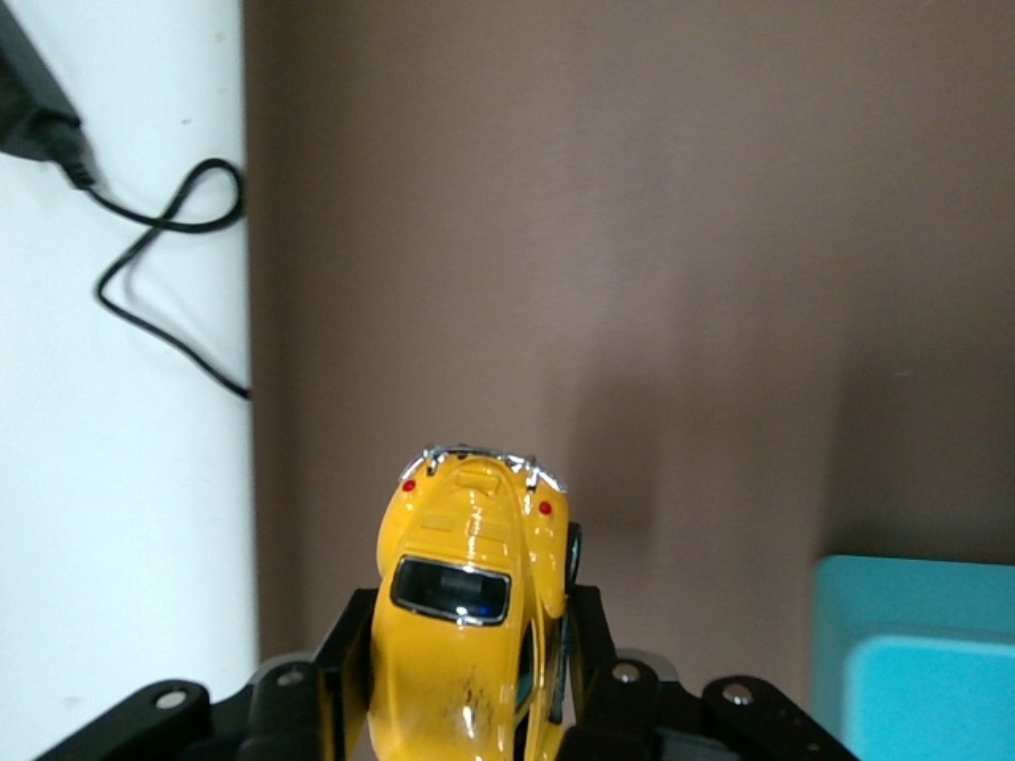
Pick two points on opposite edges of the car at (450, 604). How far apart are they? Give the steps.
Physical span ≈ 4.1 cm
Edges: (376, 599), (565, 613)
Span in the image = sqrt((565 - 376)^2 + (613 - 599)^2) = 190 px
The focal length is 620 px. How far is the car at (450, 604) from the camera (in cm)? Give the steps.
Depth = focal length * physical span / span in the image = 620 * 4.1 / 190 = 13.4 cm
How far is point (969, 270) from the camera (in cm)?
28.2
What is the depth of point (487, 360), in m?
0.34
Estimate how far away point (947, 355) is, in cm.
28.8
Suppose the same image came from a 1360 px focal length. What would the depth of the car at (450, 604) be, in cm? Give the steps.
Depth = focal length * physical span / span in the image = 1360 * 4.1 / 190 = 29.3 cm
